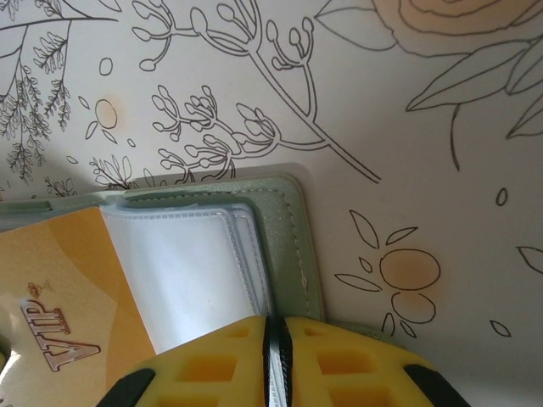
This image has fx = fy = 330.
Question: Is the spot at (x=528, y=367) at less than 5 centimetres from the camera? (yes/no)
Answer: no

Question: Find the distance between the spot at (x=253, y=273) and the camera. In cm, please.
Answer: Around 8.9 centimetres.

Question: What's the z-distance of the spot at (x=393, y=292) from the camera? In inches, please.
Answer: 3.1 inches, roughly.

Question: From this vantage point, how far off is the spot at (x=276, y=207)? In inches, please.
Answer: It's 3.2 inches away.

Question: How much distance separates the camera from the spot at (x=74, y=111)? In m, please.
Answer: Around 0.105 metres.

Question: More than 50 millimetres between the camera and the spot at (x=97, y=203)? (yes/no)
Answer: yes

